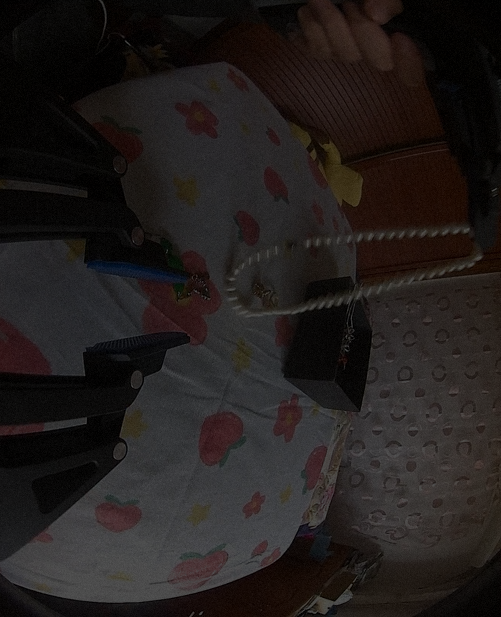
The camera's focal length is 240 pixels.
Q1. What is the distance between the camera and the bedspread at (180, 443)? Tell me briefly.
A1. Roughly 14.4 cm.

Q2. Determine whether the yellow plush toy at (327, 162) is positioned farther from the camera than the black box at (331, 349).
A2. yes

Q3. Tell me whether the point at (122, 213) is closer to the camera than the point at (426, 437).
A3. yes

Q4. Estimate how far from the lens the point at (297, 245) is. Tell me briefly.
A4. Its depth is about 28.2 cm.

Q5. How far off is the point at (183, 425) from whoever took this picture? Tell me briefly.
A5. Depth: 14.7 cm.

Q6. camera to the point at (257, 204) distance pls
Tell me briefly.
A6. Depth: 23.2 cm.

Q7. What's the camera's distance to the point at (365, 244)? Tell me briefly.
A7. 110.5 cm, roughly.

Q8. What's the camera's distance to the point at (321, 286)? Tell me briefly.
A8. Depth: 27.3 cm.

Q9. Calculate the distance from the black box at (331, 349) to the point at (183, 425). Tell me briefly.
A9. Best guess: 15.0 cm.

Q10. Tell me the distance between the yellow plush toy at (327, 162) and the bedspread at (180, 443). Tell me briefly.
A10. I'd say 80.6 cm.

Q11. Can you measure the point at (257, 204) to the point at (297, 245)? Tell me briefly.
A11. It comes to 7.9 cm.

